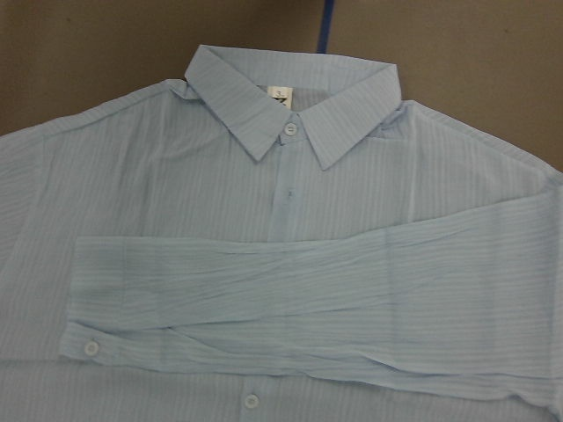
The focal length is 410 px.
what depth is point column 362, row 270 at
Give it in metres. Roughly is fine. 0.37 m
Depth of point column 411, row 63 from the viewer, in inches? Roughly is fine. 16 in
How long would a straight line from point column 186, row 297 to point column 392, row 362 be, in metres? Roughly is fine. 0.19 m
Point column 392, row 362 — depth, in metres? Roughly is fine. 0.35 m
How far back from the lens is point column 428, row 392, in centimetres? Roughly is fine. 35 cm
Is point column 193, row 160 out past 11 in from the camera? Yes
